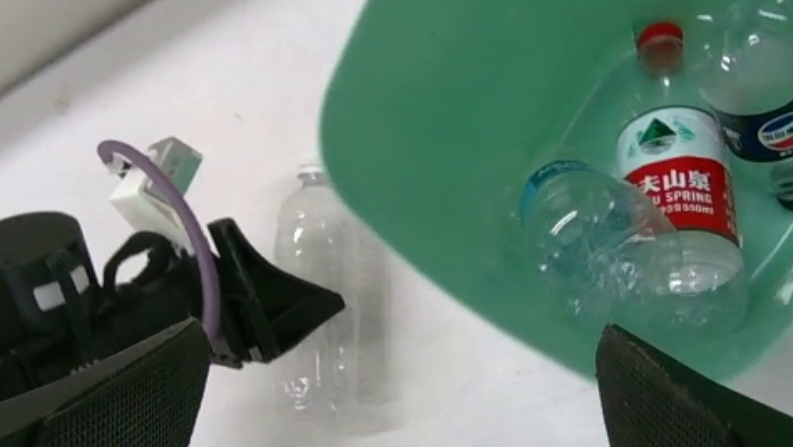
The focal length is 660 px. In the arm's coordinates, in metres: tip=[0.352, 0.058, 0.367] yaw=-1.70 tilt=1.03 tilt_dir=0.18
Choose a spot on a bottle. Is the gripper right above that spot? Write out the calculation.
Bottle: at (757, 54)
Going straight down, the gripper lands at: (550, 323)
Offset right in the image ~ 0.078 m
Offset up in the image ~ 0.134 m
Image right, in the arm's axes = (cos(yaw), sin(yaw)) = (cos(-1.70), sin(-1.70)) = (-0.129, -0.992)
Image up, in the arm's axes = (-sin(yaw), cos(yaw)) = (0.992, -0.129)
Move = offset right * image right + offset up * image up = 0.078 * (-0.129, -0.992) + 0.134 * (0.992, -0.129) = (0.123, -0.095) m
New position = tip + move = (0.352, 0.058) + (0.123, -0.095) = (0.475, -0.037) m
Distance to move = sqrt(0.123**2 + (-0.095)**2) = 0.155 m
Lined up (within 0.02 m)? 0.155 >= 0.02, so no
